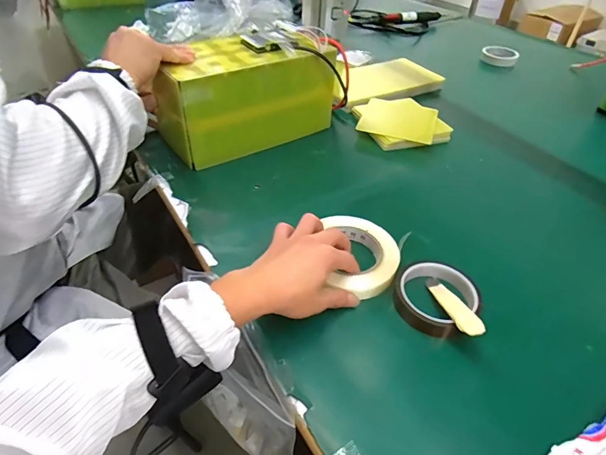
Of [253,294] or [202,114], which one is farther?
[202,114]

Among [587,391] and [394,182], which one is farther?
[394,182]

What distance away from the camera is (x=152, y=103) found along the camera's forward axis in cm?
65.6

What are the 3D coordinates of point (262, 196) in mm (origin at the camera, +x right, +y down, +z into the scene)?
(-60, -46, 573)

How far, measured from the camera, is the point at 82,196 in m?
0.39

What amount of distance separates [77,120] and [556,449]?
53.2 centimetres

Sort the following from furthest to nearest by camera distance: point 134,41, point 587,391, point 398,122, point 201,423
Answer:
point 201,423, point 398,122, point 134,41, point 587,391

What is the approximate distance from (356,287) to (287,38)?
42.6 centimetres

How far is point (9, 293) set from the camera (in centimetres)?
47.8

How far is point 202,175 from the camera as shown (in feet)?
2.02

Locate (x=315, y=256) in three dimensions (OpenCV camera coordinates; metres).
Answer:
(0.012, 0.029, 0.377)

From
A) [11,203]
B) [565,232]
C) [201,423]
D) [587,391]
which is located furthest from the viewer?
[201,423]

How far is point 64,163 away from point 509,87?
1039 millimetres

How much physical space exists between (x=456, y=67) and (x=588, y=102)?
338mm

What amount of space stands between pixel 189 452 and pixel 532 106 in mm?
1268

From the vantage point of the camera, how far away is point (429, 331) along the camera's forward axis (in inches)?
16.80

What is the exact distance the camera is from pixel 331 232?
427 mm

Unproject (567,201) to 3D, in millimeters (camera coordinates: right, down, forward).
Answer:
(399, -40, 584)

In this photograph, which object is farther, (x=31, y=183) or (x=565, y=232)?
(x=565, y=232)

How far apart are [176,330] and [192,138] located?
352 millimetres

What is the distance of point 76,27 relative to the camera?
1.30m

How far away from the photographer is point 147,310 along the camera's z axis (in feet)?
1.07

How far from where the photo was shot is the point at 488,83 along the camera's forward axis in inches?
39.79
